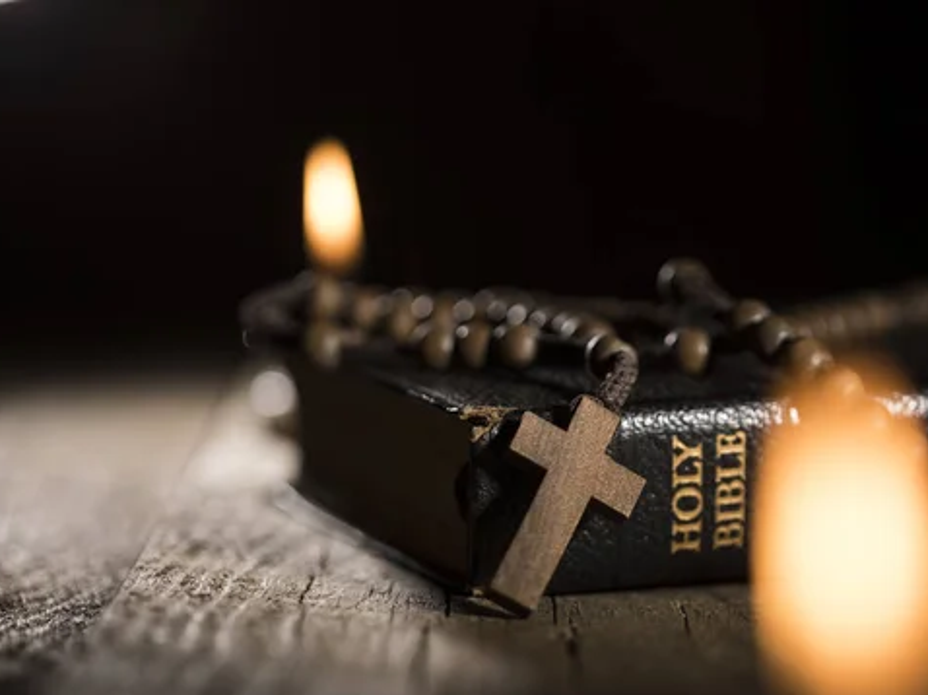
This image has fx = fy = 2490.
> I need the length of the gold lettering on book @ (730, 492). [cm] Roughly is fine.
2 cm
> What is the length of the wooden cross pendant at its widest or tallest, whichever is longer, in cm? Roughly is fine.
4 cm
> how far away is the gold lettering on book @ (730, 492) from the camera in this shot
[cm] Roughly is fine.
51 cm
> the wooden cross pendant, width
[cm] Roughly is fine.
3 cm
